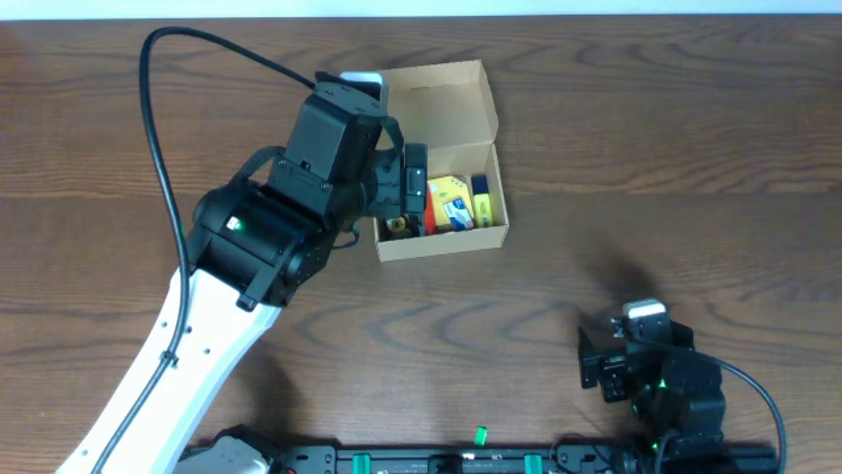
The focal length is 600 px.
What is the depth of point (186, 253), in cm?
39.8
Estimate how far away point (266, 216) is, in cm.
40.2
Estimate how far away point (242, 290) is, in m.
0.390
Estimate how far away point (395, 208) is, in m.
0.560
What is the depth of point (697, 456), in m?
0.619
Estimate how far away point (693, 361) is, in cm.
61.8
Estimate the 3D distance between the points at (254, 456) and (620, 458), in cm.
42.2
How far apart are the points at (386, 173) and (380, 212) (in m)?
0.039
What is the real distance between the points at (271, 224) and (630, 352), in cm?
50.1
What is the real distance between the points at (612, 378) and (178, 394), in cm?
52.0
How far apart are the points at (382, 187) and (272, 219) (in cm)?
16.9
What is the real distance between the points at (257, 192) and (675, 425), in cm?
47.9
